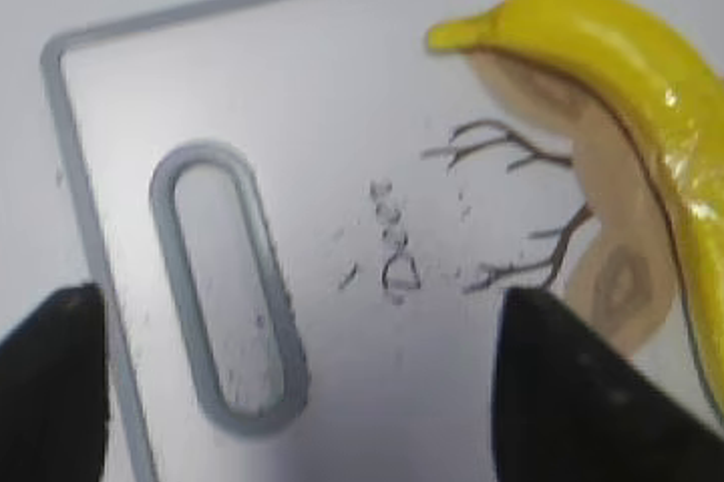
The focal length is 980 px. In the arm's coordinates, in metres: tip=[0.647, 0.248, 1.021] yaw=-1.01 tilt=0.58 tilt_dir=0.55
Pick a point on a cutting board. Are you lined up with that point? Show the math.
Cutting board: at (240, 109)
Spot straight below the gripper: (286, 338)
Gap right in the image ≈ -0.018 m
Gap up in the image ≈ 0.086 m
Image right, in the arm's axes = (cos(yaw), sin(yaw)) = (cos(-1.01), sin(-1.01)) = (0.532, -0.847)
Image up, in the arm's axes = (-sin(yaw), cos(yaw)) = (0.847, 0.532)
Move = gap right · image right + gap up · image up = -0.018 · (0.532, -0.847) + 0.086 · (0.847, 0.532) = (0.063, 0.061) m
Goal = tip + move = (0.647, 0.248) + (0.063, 0.061) = (0.710, 0.309) m
Distance to move = √(0.063² + 0.061²) = 0.088 m
Lined up (within 0.02 m)? 0.088 ≥ 0.02, so no
